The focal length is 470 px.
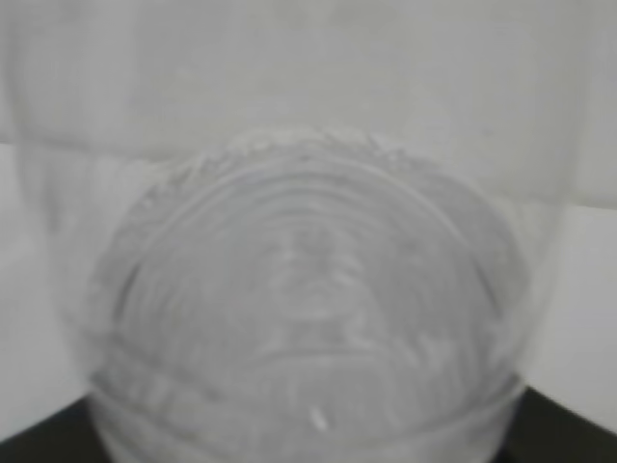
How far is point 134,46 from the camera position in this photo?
43.6 centimetres

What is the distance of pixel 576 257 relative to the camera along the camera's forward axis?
1.155 ft

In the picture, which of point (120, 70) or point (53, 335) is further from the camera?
point (120, 70)

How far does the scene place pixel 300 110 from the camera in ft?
1.405

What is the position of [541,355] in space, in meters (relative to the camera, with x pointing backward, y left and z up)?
(-0.282, -0.136, -0.084)

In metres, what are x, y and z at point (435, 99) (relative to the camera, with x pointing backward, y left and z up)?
(-0.391, -0.102, 0.094)

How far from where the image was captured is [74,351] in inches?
12.02

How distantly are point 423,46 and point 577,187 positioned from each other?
7.03 inches

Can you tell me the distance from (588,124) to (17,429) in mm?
436

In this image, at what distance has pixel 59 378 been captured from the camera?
290 millimetres

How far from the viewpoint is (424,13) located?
0.354 meters

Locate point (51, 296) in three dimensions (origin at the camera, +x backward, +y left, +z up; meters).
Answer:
(-0.350, 0.190, -0.061)

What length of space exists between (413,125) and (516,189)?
0.352 ft

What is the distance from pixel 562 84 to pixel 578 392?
0.729 feet

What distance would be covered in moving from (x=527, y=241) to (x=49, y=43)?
0.465m

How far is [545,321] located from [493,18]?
21.4cm

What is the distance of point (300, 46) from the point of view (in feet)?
1.297

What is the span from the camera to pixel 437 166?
0.422 meters

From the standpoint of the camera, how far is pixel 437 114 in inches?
15.64
